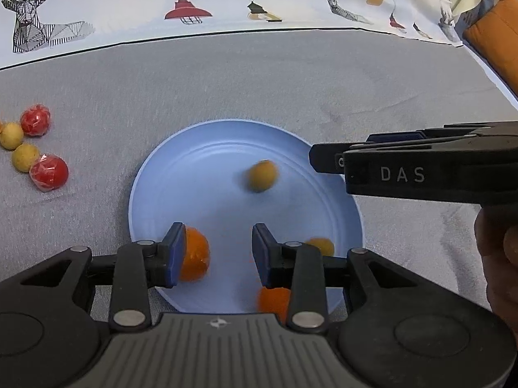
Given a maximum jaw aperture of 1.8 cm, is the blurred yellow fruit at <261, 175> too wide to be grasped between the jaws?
Yes
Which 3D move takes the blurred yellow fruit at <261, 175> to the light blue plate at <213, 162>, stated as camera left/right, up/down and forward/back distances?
Left: 4.3 cm / up: 1.1 cm / forward: 1.5 cm
